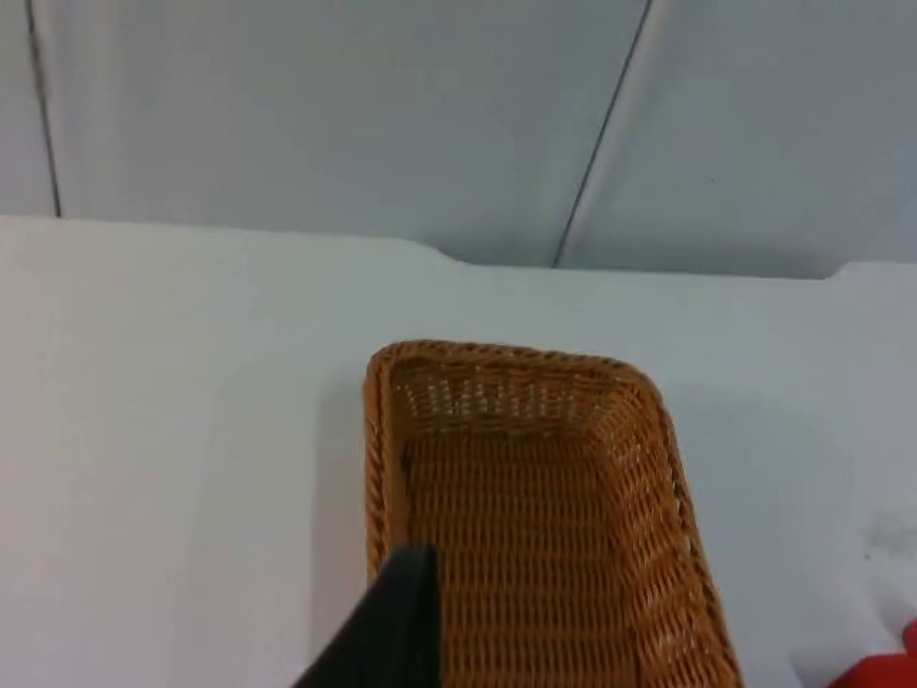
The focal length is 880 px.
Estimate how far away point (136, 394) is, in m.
0.560
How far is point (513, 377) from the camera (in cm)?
56.1
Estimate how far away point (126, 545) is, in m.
0.489
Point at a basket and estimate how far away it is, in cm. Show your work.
Location: (394, 430)
Edge pixels: (367, 514), (694, 514)
Apparent size = 694 - 367 = 327 px
Actual size: about 18.8 cm
Depth = focal length * actual size / apparent size = 880 * 18.8 / 327 = 50.6 cm
